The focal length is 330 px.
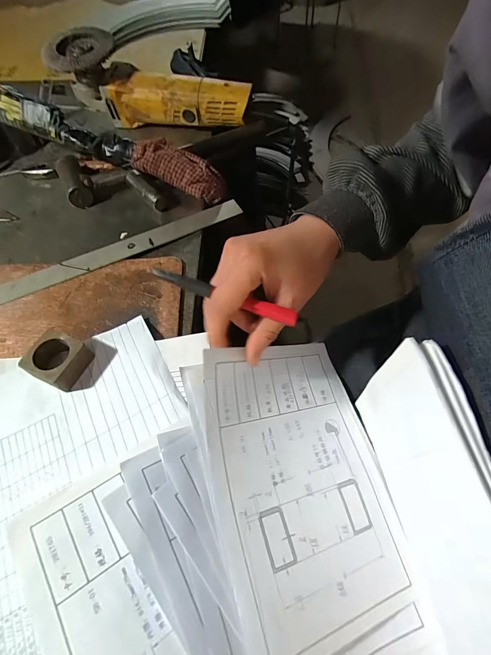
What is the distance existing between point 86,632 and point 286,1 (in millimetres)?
2753

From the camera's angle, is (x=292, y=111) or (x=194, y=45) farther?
(x=292, y=111)

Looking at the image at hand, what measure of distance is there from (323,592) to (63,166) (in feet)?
1.73

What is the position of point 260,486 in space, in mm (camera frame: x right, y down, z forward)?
(11, 118, 246)

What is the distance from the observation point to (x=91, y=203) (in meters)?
0.43

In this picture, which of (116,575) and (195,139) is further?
(195,139)

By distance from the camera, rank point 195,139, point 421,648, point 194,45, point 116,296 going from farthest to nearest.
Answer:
point 194,45 → point 195,139 → point 116,296 → point 421,648

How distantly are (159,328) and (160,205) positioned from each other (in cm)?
17.4

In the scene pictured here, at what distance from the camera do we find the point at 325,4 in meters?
1.89

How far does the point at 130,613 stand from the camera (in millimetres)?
195

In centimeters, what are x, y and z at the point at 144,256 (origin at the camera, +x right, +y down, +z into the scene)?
(-11.6, -8.1, 38.2)

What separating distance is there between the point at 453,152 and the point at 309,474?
26.9 cm

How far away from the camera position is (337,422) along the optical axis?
29.7 centimetres

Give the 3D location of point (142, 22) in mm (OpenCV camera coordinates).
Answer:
(-247, -732, 799)

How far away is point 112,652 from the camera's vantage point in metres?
0.18

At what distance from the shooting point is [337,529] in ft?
0.82

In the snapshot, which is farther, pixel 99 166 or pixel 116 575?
pixel 99 166

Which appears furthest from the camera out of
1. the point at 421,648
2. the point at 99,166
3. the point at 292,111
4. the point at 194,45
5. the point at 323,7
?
the point at 323,7

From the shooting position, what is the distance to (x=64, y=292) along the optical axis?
0.35m

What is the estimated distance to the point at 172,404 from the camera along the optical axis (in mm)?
274

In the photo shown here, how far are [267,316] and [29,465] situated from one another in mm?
216

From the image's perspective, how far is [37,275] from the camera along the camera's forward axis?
0.36m

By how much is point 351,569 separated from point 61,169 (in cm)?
53.3
